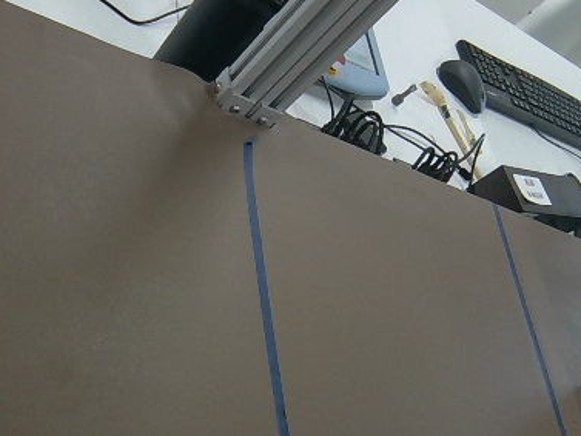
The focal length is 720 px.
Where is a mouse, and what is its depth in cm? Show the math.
Position in the image: (463, 79)
Edges: (445, 62), (484, 101)
Size in pixels = √((484 - 445)² + (101 - 62)²) = 55 px
True size ≈ 9.6 cm
Depth = focal length × true size / size in pixels = 720 × 9.6 / 55 = 125.7 cm
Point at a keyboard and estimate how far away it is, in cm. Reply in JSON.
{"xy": [524, 97], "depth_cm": 136.9}
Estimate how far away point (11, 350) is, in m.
0.446
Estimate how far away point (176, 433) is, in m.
0.490
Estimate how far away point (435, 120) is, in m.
1.153
